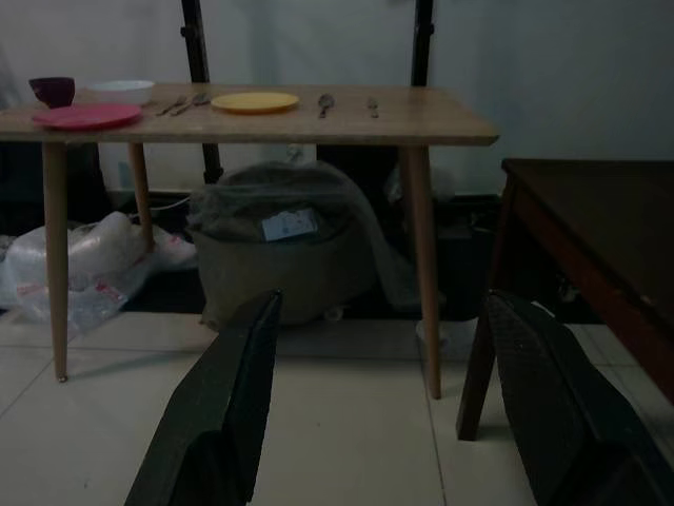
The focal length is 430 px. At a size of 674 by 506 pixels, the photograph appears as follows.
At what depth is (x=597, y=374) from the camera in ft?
0.253

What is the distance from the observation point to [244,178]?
4.174 ft

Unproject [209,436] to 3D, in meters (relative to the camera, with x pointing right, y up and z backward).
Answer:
(-0.020, -0.029, -0.065)

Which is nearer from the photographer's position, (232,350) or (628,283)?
(232,350)

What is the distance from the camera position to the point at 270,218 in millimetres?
1040

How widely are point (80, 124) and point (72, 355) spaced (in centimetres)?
72.4

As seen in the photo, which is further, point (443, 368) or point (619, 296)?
point (443, 368)

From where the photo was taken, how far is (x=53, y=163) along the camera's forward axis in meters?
0.922

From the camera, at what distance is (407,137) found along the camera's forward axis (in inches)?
30.44

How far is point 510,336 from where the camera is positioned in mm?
96

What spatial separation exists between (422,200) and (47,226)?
844mm

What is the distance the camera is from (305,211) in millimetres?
1046

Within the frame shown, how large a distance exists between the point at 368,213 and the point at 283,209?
0.240 metres

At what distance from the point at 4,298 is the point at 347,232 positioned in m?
1.051

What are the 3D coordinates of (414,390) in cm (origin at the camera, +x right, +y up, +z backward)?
(19.7, -36.5, -107.9)

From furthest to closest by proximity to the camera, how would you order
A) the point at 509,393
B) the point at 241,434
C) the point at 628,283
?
the point at 628,283 > the point at 509,393 > the point at 241,434

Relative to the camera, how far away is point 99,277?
1.325 meters

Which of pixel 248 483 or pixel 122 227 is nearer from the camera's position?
pixel 248 483

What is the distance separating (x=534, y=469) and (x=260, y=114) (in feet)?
3.010

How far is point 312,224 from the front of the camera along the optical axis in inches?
41.38

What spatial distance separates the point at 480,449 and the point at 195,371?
1.006 meters

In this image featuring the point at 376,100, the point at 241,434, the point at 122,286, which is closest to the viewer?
the point at 241,434

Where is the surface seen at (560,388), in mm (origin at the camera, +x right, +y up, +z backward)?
(40, -25, -76)
